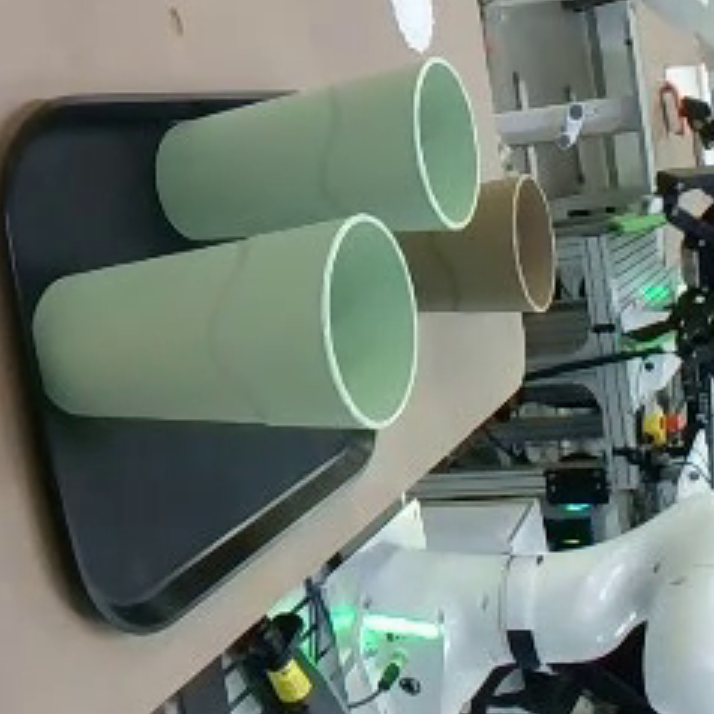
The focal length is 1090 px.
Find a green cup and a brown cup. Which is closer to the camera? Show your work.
Green cup: pixel (376, 145), depth: about 51.8 cm
Brown cup: pixel (490, 265), depth: about 70.9 cm
Compare the depths: 51.8 < 70.9
Closer to the camera: green cup
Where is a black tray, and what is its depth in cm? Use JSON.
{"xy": [163, 505], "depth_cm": 56.0}
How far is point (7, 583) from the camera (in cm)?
43.5
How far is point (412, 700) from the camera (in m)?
1.03
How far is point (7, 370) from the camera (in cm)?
45.3
